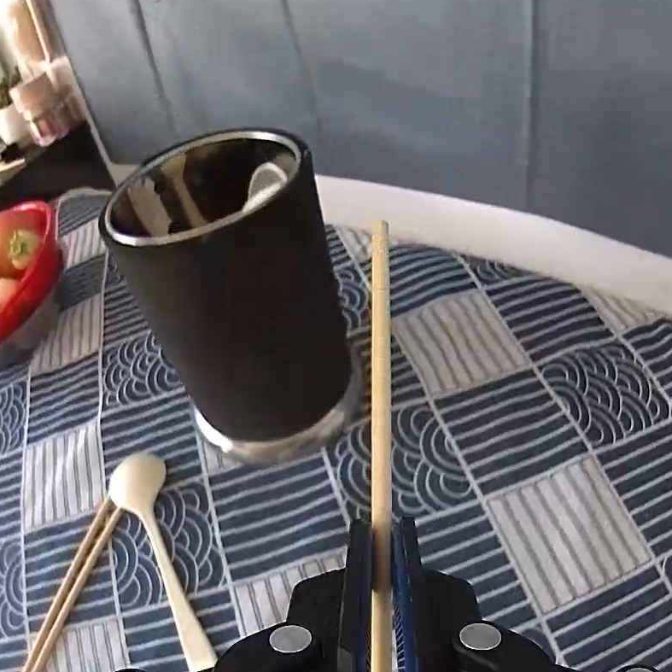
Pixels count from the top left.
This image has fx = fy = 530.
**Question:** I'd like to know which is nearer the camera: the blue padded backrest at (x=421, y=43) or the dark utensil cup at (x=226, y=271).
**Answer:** The closer one is the dark utensil cup.

